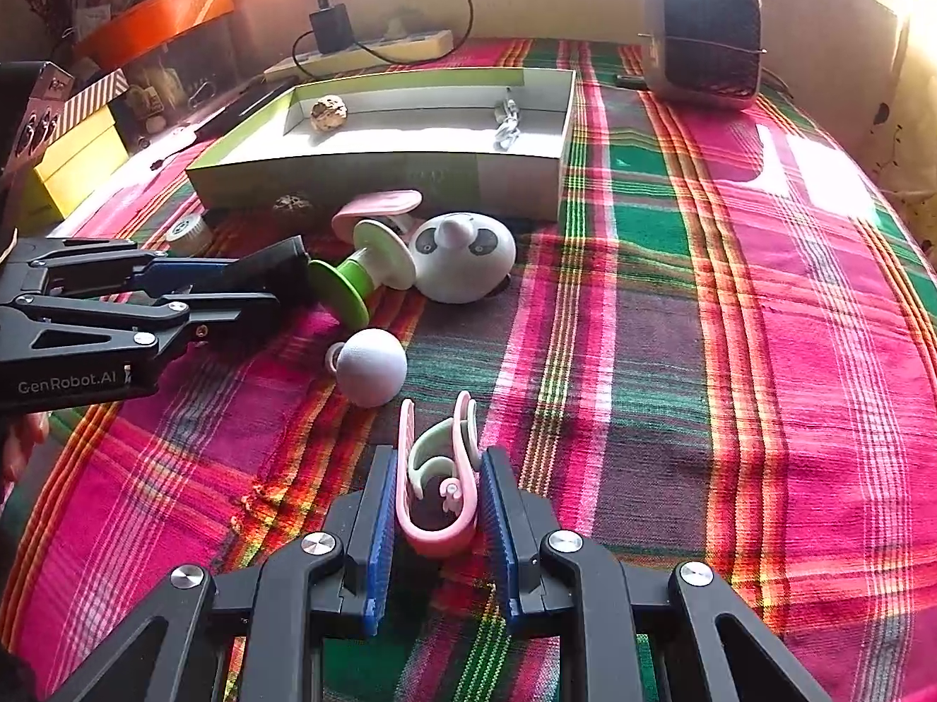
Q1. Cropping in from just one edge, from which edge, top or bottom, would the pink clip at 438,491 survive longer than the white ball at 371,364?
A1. top

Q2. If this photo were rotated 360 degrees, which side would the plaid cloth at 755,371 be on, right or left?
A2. right

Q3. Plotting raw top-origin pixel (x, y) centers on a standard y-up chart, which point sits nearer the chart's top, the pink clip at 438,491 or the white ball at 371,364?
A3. the pink clip

